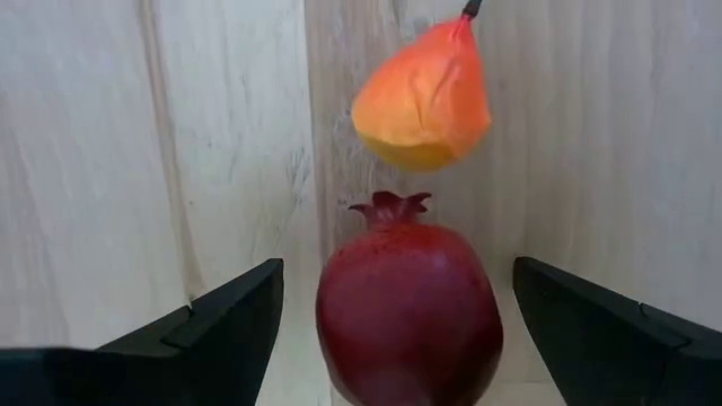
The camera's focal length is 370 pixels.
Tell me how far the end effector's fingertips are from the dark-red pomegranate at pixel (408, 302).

3.7 cm

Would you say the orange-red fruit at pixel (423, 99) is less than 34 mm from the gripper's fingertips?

no

